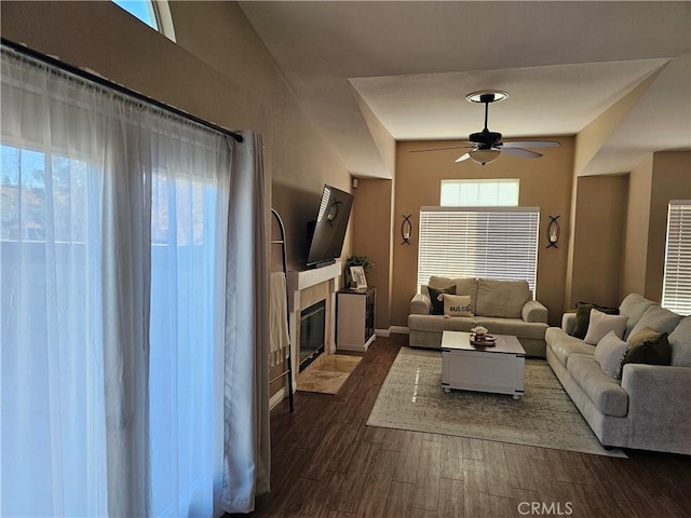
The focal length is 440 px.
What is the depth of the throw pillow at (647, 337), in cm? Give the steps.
Opposite edges: (627, 343), (663, 332)
True size ≈ 30.3 cm
Size in the image = sqrt((663 - 627)^2 + (343 - 332)^2) = 38 px
Distance = focal length * true size / size in the image = 440 * 30.3 / 38 = 350.8 cm
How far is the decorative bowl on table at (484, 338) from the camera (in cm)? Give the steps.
Opposite edges: (469, 338), (496, 338)
True size ≈ 26.6 cm
Size in the image = 496 - 469 = 27 px
Distance = focal length * true size / size in the image = 440 * 26.6 / 27 = 433.5 cm
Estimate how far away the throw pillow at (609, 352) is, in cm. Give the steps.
Opposite edges: (615, 333), (603, 373)
True size ≈ 33.7 cm
Size in the image = sqrt((615 - 603)^2 + (373 - 333)^2) = 42 px
Distance = focal length * true size / size in the image = 440 * 33.7 / 42 = 353.0 cm
